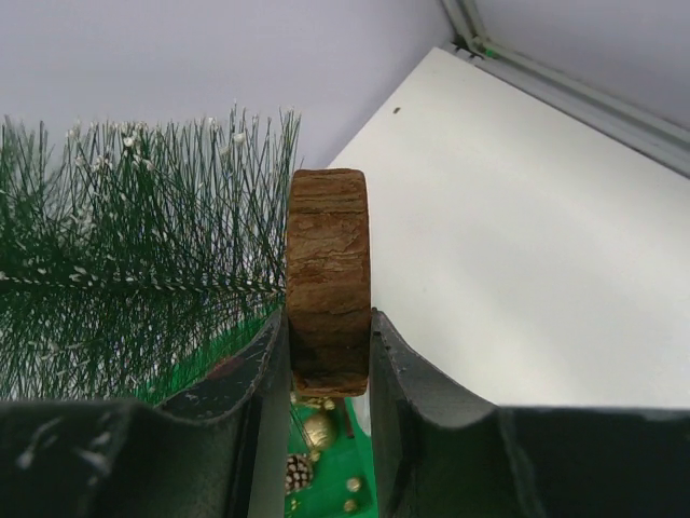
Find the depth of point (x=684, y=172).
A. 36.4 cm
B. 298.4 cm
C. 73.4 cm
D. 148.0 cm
A. 36.4 cm
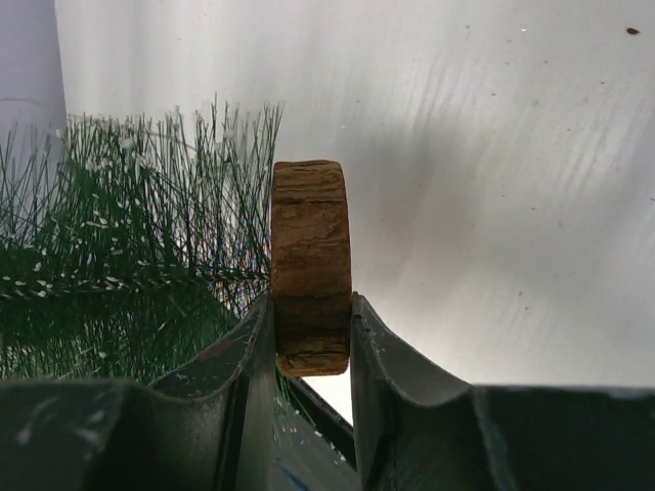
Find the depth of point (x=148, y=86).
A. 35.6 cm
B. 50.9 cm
A. 35.6 cm
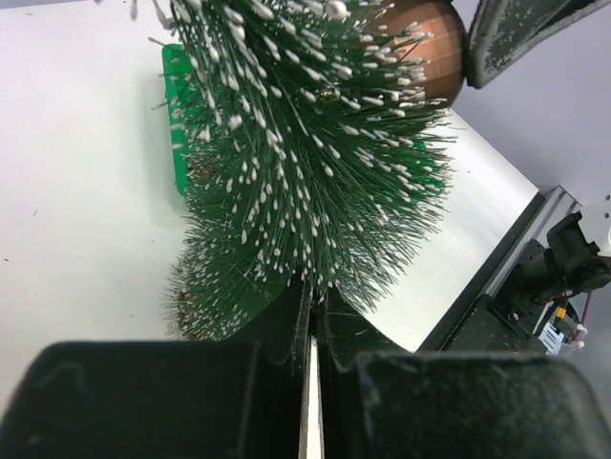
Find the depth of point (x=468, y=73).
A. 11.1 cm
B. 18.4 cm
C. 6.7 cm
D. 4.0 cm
A. 11.1 cm
